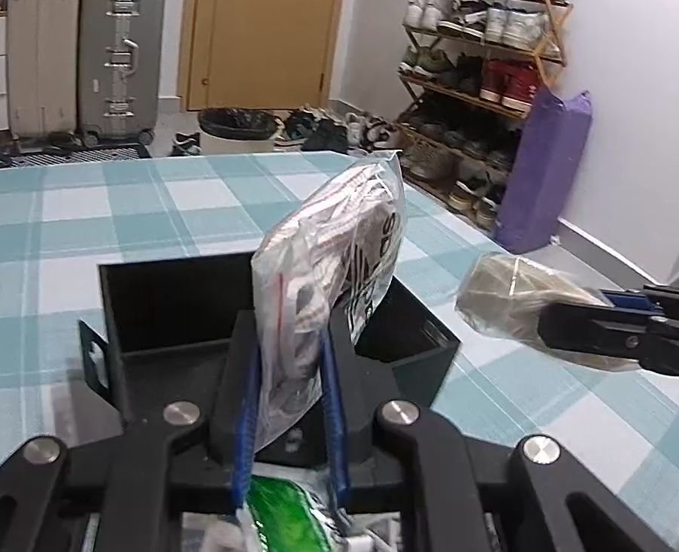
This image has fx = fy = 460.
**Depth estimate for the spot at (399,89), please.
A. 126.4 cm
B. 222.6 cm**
B

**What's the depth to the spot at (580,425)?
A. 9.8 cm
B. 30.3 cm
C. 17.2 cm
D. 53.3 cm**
B

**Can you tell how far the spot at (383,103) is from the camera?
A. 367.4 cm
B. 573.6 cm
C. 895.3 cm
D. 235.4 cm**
D

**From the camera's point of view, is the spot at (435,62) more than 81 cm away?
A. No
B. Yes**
B

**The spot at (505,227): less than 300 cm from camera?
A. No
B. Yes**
B

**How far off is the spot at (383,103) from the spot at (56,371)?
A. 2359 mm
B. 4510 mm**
A

